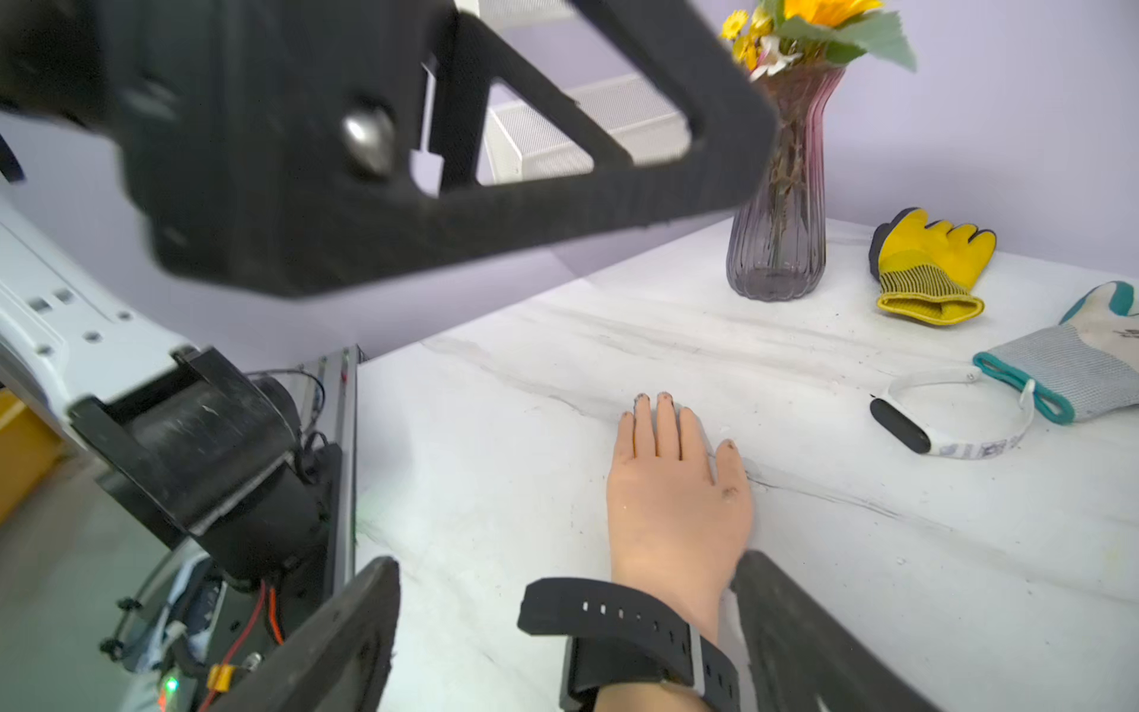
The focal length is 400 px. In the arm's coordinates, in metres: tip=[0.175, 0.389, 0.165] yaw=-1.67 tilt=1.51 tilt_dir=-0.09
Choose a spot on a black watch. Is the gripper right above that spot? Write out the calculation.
Black watch: at (630, 641)
Going straight down, the gripper lands at: (565, 575)
Offset right in the picture ≈ 0.012 m
Offset up in the picture ≈ 0.017 m (measured parallel to the ground, though from here the point appears below the landing spot)
Picture right, in the arm's axes = (cos(yaw), sin(yaw)) = (cos(-1.67), sin(-1.67)) = (-0.099, -0.995)
Picture up, in the arm's axes = (-sin(yaw), cos(yaw)) = (0.995, -0.099)
Move = offset right · picture right + offset up · picture up = 0.012 · (-0.099, -0.995) + 0.017 · (0.995, -0.099) = (0.016, -0.014) m
New position = tip + move = (0.175, 0.389) + (0.016, -0.014) = (0.191, 0.375) m
Length of the move = √(0.016² + (-0.014)²) = 0.021 m
Lined up (within 0.02 m)? 0.021 ≥ 0.02, so no
